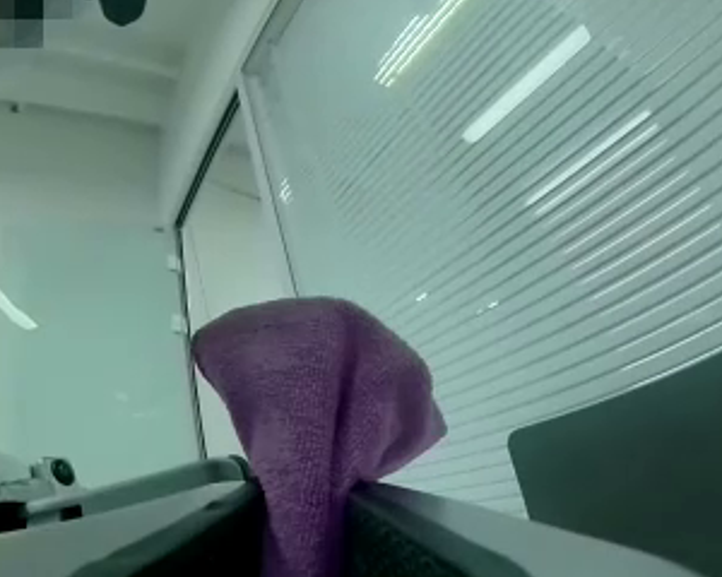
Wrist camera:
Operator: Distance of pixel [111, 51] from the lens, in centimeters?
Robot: 178.4 centimeters.
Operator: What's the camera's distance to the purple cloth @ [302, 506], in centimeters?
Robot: 9.2 centimeters.
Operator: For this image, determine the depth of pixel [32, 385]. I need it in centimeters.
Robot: 108.0 centimeters.
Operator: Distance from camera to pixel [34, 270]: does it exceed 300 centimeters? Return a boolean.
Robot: False
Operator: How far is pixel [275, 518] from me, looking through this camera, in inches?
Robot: 3.6 inches.
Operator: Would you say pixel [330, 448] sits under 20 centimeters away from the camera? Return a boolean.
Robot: True
